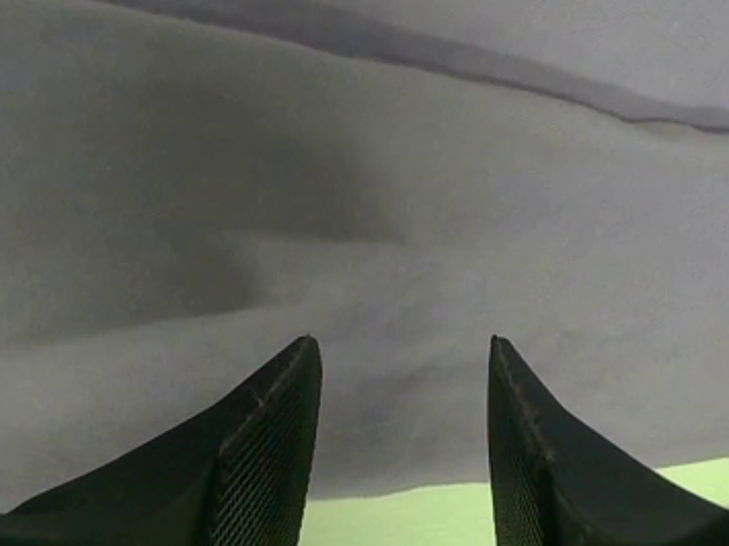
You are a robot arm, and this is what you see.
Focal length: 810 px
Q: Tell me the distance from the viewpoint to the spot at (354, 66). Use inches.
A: 5.8 inches
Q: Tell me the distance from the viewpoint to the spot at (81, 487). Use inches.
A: 3.3 inches
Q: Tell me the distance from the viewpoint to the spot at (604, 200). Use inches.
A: 7.3 inches
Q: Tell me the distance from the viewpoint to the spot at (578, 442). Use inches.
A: 3.7 inches
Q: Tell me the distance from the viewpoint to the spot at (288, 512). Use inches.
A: 4.7 inches
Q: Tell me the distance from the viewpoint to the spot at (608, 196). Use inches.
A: 7.3 inches
